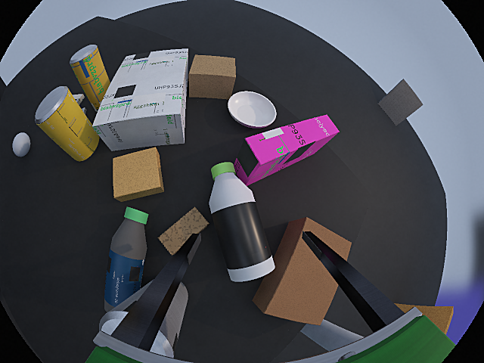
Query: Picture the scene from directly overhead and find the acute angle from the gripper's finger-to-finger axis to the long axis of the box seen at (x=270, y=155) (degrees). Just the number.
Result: 28
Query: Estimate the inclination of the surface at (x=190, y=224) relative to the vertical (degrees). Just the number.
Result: 90
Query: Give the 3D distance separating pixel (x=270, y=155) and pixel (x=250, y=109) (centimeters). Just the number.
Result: 16.1
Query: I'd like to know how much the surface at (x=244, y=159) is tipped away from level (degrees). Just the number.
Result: 90
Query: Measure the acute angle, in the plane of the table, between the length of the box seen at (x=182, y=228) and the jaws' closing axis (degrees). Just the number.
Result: 43
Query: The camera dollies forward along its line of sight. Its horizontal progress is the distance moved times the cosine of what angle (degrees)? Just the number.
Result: 67
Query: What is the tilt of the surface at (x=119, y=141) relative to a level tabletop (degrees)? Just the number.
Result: 90
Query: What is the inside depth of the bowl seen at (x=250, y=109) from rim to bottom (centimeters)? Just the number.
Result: 1.9
